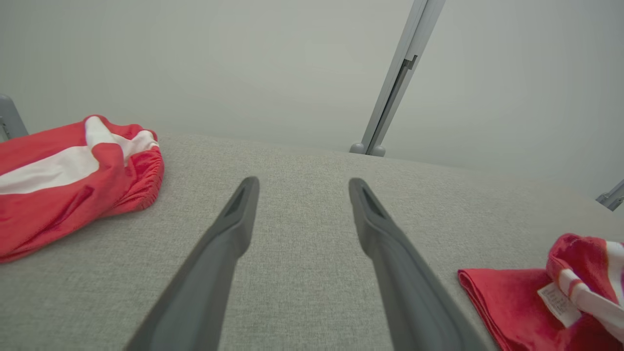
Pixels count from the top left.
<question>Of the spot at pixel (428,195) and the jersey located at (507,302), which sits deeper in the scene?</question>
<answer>I think the spot at pixel (428,195).</answer>
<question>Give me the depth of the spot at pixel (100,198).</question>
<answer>Estimated at 18.5 centimetres.</answer>
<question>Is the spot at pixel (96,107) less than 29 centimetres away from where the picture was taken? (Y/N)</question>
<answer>N</answer>
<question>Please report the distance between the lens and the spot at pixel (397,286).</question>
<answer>Looks like 6.2 centimetres.</answer>
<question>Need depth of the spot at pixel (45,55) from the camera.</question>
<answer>It's about 52.8 centimetres away.</answer>
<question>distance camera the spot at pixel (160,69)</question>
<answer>Somewhere near 56.7 centimetres.</answer>
